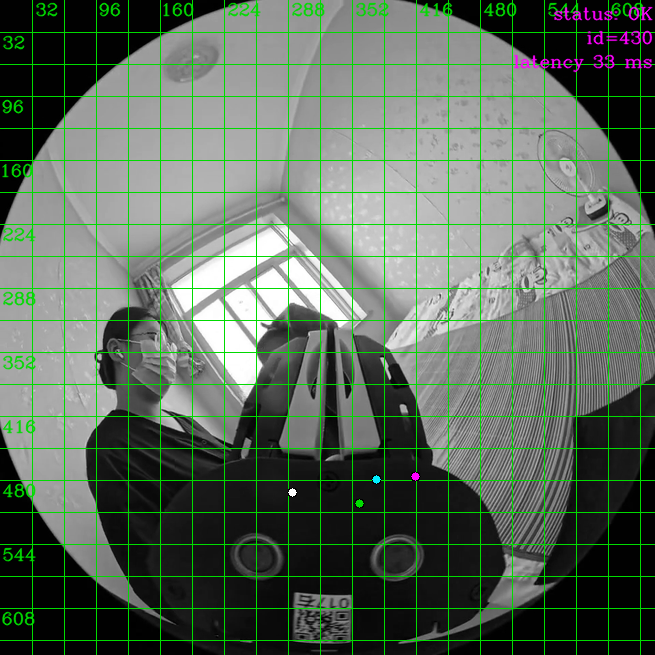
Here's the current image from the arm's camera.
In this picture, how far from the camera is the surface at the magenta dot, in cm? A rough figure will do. 4
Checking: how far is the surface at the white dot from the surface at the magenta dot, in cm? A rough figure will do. 4
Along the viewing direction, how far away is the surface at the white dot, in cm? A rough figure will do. 4
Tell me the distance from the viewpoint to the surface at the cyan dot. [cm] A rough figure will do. 4
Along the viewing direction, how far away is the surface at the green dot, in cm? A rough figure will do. 4
